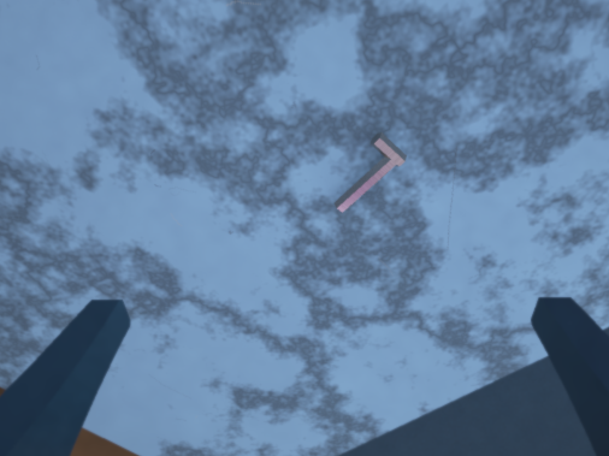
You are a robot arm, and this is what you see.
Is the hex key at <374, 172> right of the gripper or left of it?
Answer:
Right.
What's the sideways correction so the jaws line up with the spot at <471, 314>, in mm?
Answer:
Right: 104 mm.
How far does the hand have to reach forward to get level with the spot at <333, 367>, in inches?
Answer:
4.7 in.
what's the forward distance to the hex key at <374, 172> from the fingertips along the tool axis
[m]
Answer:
0.117 m.
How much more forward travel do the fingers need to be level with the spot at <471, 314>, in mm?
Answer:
122 mm.
